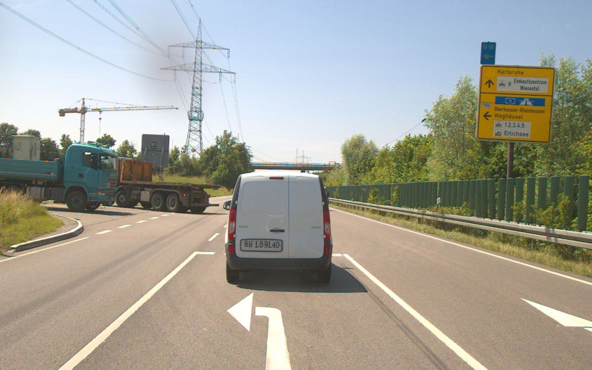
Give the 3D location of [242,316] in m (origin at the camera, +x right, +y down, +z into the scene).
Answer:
(-0.65, 1.52, 7.28)

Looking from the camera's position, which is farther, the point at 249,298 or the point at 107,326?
the point at 249,298

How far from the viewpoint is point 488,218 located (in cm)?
1930

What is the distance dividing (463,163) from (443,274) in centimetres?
1967

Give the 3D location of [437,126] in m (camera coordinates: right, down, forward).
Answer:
(7.48, -2.91, 31.89)

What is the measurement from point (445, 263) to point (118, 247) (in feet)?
26.4

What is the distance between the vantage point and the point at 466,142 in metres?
31.6

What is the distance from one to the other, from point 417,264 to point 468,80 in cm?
1994

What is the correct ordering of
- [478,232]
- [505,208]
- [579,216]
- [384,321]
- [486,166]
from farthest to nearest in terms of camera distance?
[486,166] → [478,232] → [505,208] → [579,216] → [384,321]

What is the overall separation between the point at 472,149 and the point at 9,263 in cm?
2116

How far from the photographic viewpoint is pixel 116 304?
7735mm

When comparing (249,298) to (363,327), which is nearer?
(363,327)

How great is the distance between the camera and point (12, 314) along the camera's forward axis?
7204 mm

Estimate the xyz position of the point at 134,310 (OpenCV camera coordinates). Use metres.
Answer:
(-2.03, 1.49, 7.44)

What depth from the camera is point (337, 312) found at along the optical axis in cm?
750

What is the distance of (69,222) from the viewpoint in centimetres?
2311

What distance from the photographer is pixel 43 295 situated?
330 inches

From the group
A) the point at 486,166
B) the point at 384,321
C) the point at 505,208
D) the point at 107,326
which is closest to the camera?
the point at 107,326

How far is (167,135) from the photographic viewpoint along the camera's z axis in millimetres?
50125

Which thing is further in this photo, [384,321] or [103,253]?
[103,253]

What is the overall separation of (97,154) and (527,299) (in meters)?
26.2

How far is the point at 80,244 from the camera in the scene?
15.9 metres

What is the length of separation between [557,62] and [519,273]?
1255cm
